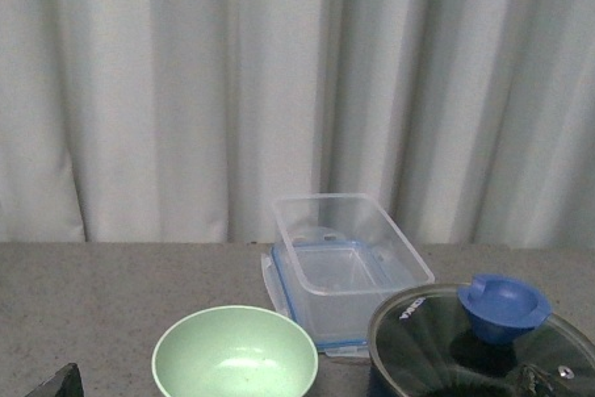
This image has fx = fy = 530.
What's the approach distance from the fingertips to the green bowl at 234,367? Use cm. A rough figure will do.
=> Something like 30 cm.
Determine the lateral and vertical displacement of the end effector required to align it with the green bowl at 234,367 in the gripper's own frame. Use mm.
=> It's 19 mm to the left and 263 mm down.
